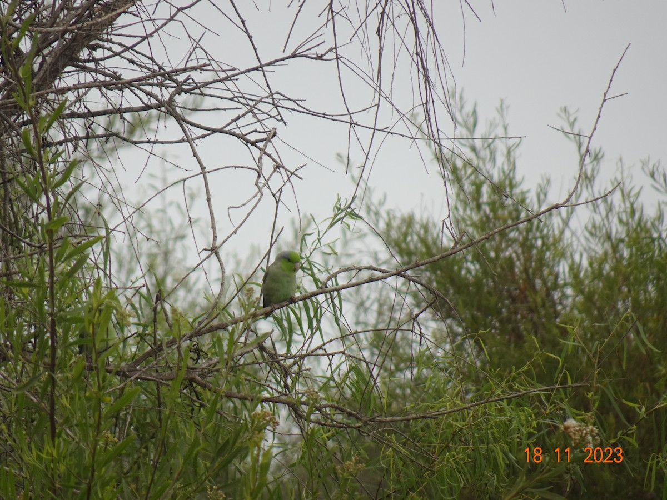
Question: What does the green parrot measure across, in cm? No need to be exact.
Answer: 5 cm.

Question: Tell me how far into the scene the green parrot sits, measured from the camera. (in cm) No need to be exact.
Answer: 141 cm.

